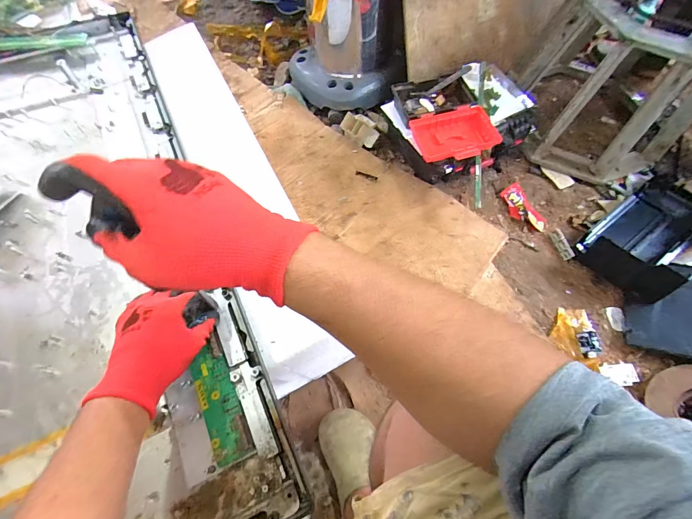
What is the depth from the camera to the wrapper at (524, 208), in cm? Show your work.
Edge pixels: (509, 185), (542, 232)
True size across the line of sight: about 16.4 cm
Apparent size = sqrt((542 - 509)^2 + (232 - 185)^2) = 57 px
Focal length: about 340 px
Distance = focal length * true size / apparent size = 340 * 16.4 / 57 = 97.8 cm
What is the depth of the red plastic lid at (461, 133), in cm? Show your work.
Edge pixels: (416, 146), (496, 128)
True size across the line of sight: about 20.8 cm
Apparent size = sqrt((496 - 416)^2 + (146 - 128)^2) = 82 px
Distance = focal length * true size / apparent size = 340 * 20.8 / 82 = 86.2 cm
